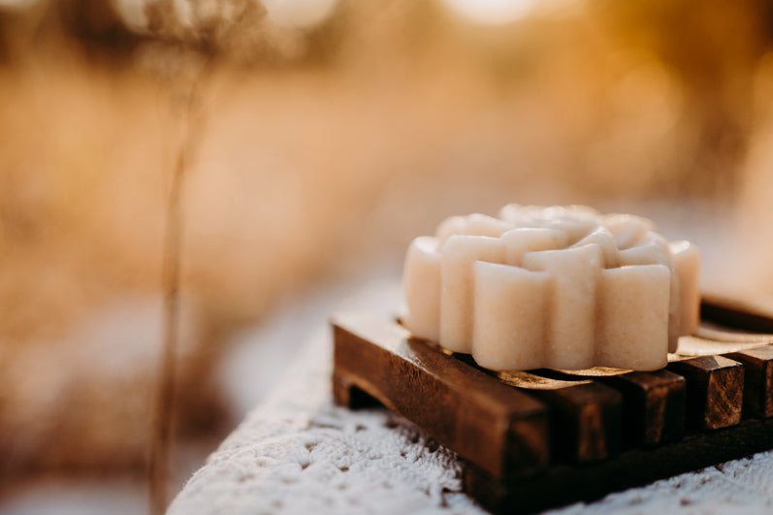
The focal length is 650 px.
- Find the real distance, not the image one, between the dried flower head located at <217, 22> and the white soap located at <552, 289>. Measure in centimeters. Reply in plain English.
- They're about 17.4 cm apart.
